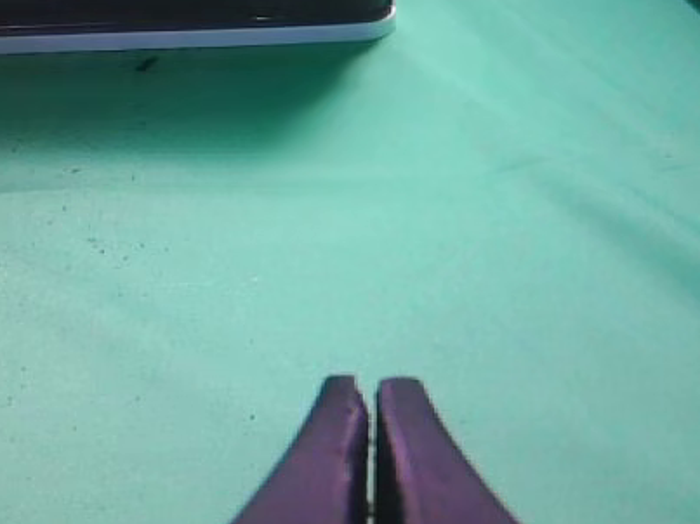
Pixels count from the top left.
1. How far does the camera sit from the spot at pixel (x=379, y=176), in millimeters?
407mm
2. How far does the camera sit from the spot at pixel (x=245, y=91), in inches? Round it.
19in
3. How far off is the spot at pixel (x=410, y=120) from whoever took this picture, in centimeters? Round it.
44cm
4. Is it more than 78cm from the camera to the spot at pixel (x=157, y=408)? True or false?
False
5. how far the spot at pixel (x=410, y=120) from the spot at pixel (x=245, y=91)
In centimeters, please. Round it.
10cm
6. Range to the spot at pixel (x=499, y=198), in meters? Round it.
0.39m
